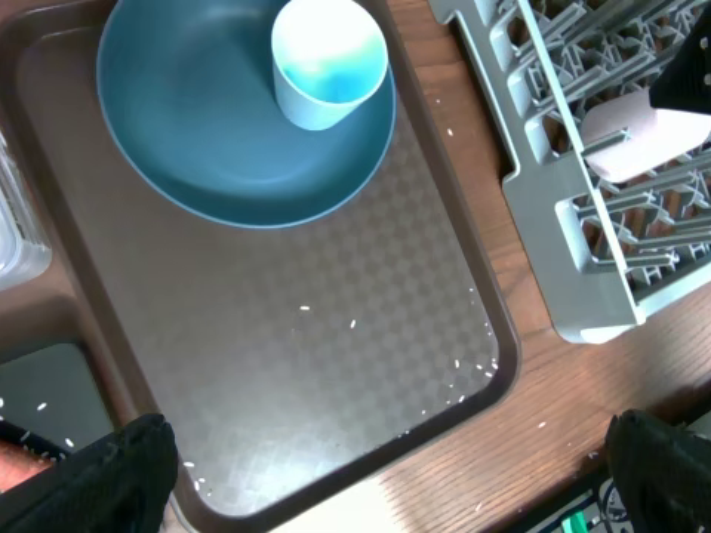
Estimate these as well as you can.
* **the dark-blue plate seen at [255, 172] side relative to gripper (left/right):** left
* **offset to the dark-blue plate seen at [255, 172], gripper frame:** 4.1 inches left / 1.1 inches down / 11.8 inches forward
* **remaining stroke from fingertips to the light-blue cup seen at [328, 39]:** 12.0 inches
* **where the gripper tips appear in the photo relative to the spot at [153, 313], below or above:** below
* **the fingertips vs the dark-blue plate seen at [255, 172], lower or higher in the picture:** lower
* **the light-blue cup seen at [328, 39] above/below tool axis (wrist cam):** 2.7 inches up
